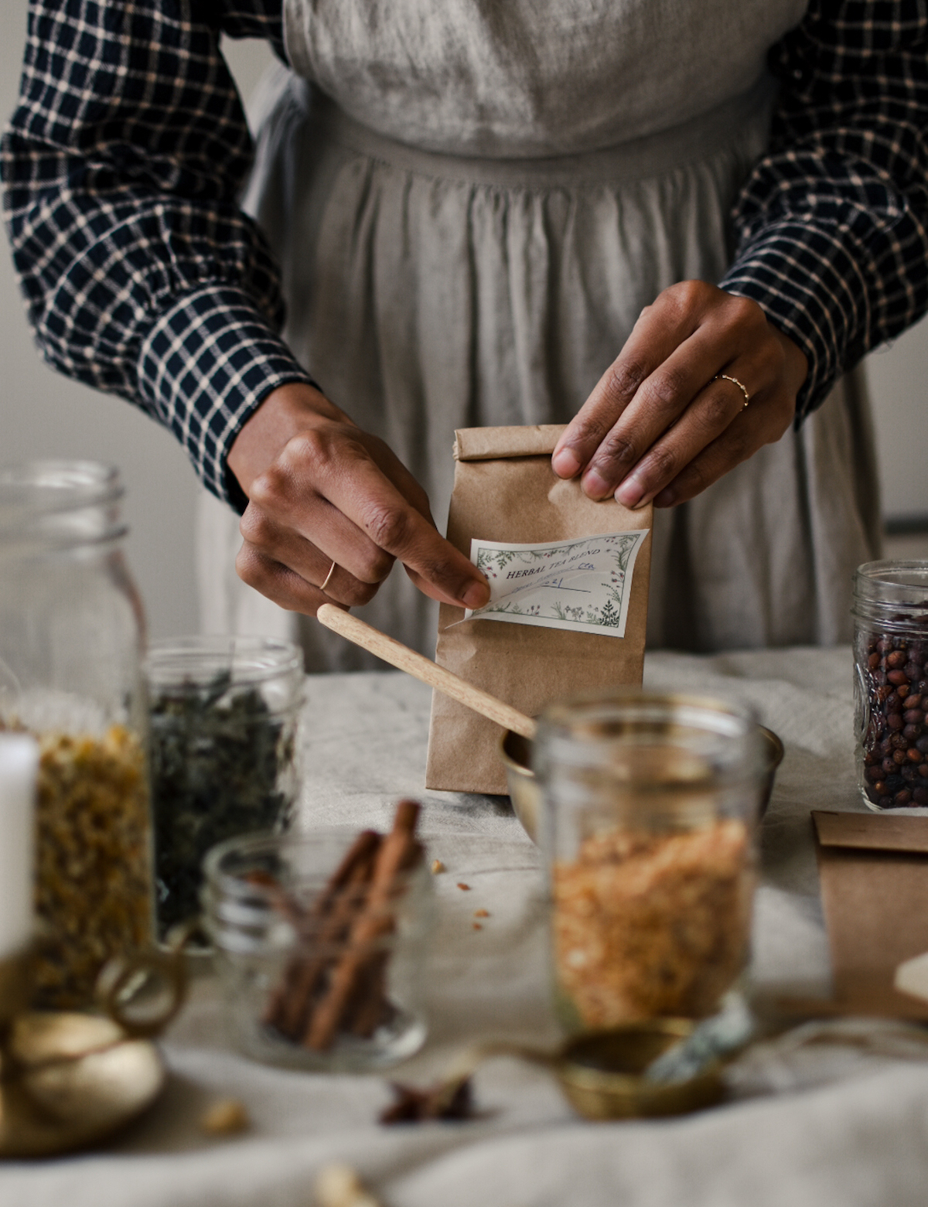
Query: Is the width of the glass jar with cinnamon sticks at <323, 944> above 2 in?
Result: Yes
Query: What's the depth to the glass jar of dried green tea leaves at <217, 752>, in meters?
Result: 0.758 m from the camera.
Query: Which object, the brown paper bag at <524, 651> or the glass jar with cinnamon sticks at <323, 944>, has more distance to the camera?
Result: The brown paper bag, it's more distant.
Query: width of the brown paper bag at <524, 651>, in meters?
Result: About 0.110 m.
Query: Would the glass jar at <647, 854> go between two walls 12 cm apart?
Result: Yes
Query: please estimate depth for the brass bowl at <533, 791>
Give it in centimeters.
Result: Approximately 80.9 cm.
